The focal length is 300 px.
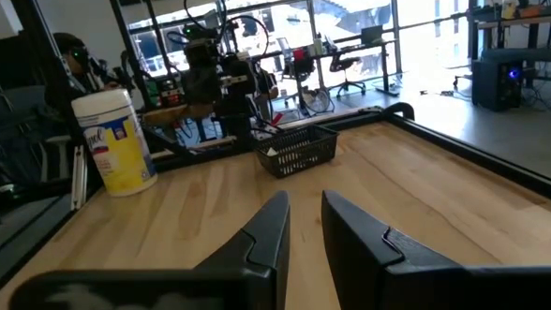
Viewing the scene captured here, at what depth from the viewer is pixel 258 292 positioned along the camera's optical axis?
0.137 feet

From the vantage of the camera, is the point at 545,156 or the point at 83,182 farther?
the point at 545,156

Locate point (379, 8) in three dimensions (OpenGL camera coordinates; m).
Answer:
(1.555, 2.175, -4.478)

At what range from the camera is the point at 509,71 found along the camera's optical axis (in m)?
2.985

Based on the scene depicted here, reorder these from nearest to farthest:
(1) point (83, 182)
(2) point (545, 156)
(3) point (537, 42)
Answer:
1. (1) point (83, 182)
2. (2) point (545, 156)
3. (3) point (537, 42)

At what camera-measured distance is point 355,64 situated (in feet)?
15.366

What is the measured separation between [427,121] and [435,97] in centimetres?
98.8

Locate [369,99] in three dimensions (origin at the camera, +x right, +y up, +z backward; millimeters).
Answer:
(1353, 793, -4346)

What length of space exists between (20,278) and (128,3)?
15.031ft

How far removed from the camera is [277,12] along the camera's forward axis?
4428mm

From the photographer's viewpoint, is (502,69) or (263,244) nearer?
(263,244)

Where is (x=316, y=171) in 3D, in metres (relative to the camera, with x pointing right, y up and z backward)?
(0.077, -0.032, -0.575)

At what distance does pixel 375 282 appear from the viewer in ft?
0.213

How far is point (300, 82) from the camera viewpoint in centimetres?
448.4

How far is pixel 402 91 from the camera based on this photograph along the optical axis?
4.534 m

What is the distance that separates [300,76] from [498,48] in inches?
96.74

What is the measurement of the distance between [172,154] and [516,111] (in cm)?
348.3

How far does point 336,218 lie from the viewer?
88 mm

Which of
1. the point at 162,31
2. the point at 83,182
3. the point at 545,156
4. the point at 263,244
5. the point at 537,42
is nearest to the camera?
the point at 263,244

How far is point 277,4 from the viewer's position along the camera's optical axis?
4401 millimetres

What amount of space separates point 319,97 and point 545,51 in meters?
2.614

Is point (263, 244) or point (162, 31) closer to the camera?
point (263, 244)

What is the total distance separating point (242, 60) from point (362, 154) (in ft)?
1.004
